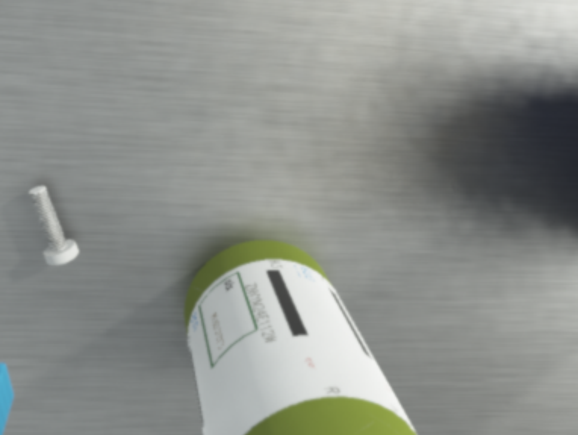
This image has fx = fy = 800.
Relative to the camera, the surface at (433, 343) sits at a depth of 272 millimeters.
Between the surface at (23, 138) and the bottle at pixel (304, 428), the nearer to the camera turns out to be the bottle at pixel (304, 428).
The bolt at pixel (52, 229) has a depth from the camera of 223 millimeters.
The camera is separated from the surface at (83, 270) by 237 millimeters.
In camera coordinates, the surface at (170, 358) has a depth of 254 millimeters.
Relative to the camera, the surface at (519, 12) sits at a depth of 235 millimeters.
